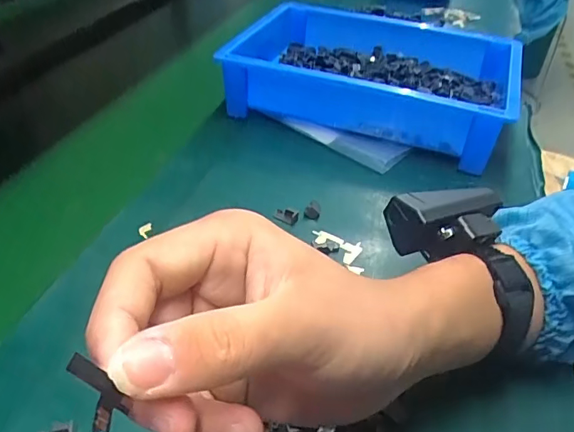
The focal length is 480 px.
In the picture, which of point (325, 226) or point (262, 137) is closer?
point (325, 226)

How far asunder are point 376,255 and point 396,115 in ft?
0.531

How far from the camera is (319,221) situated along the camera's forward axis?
1.347 feet

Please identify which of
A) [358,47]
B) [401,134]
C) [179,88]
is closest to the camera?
[401,134]

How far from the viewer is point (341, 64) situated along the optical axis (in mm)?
583

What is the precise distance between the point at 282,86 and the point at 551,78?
2242 millimetres

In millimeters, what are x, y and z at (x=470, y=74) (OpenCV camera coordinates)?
(230, -177, 604)

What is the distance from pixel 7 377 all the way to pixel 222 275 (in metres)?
0.192

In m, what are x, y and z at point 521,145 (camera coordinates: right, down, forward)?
(0.258, -0.078, 0.530)

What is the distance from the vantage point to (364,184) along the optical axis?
1.503 ft

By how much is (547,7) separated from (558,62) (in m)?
0.476

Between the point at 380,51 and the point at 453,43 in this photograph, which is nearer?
the point at 453,43

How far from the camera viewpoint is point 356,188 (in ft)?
1.489

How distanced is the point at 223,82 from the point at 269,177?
128 mm

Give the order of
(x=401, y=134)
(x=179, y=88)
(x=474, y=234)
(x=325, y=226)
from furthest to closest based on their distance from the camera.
1. (x=179, y=88)
2. (x=401, y=134)
3. (x=325, y=226)
4. (x=474, y=234)

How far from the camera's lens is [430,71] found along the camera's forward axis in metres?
0.588

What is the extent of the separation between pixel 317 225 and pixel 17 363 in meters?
0.236

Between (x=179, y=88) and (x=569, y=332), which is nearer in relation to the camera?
(x=569, y=332)

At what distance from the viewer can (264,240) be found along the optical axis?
0.192 m

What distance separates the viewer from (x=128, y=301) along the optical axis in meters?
0.158

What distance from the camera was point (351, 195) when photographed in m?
0.447

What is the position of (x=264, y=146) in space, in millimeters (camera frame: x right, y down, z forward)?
(-23, -71, 491)

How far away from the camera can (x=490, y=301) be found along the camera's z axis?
252 mm
